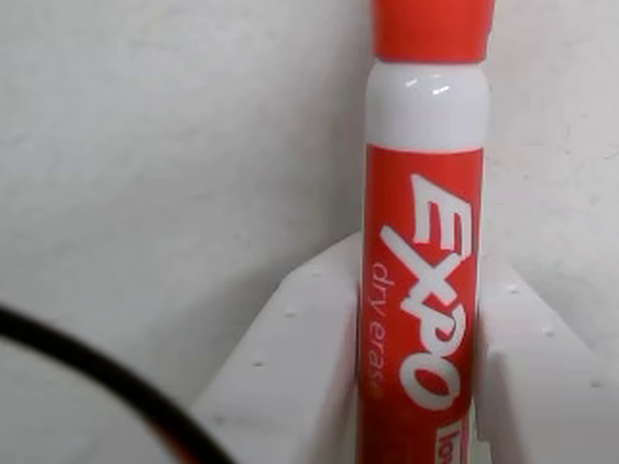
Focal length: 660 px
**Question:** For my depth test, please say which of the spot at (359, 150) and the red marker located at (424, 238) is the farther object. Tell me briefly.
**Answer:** I think the spot at (359, 150).

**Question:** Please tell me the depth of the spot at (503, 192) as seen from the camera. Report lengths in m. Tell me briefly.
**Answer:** Depth: 0.118 meters.

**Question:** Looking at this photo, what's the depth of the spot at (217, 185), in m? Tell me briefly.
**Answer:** The camera is 0.130 meters from the spot at (217, 185).

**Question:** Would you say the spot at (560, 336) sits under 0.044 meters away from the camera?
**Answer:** No

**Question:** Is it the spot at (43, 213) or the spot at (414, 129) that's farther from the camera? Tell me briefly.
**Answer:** Looks like the spot at (43, 213).

